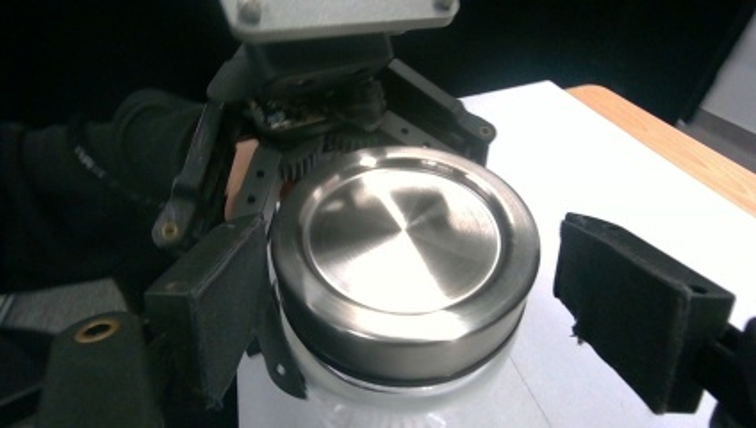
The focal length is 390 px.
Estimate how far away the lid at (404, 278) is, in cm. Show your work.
Physical span ≈ 7.3 cm
Opposite edges: (404, 148), (404, 382)
Apparent span = 382 − 148 = 234 px
Distance from the camera = focal length × physical span ÷ apparent span = 390 × 7.3 ÷ 234 = 12.2 cm
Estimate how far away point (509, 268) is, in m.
0.107
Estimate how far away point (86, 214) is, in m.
0.304
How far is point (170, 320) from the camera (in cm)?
6.3
